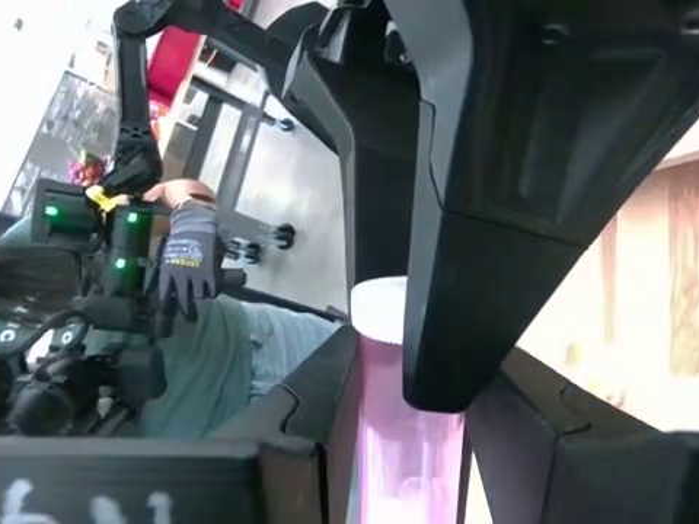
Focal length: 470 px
Quick one: depth of the pink bottle seen at 402,422 in cm? No need to be exact. Just the number. 9
Quick one: depth of the surface at 316,252 in cm? No need to be exact. Just the number. 289
Quick one: depth of the surface at 264,242 in cm? No need to be exact. Just the number. 342
Quick one: depth of the surface at 281,253 in cm? No need to be exact. Just the number. 334
Quick one: depth of the surface at 619,335 in cm? No need to be exact. Just the number. 40
Quick one: depth of the surface at 360,278 in cm? No need to be exact. Just the number. 11
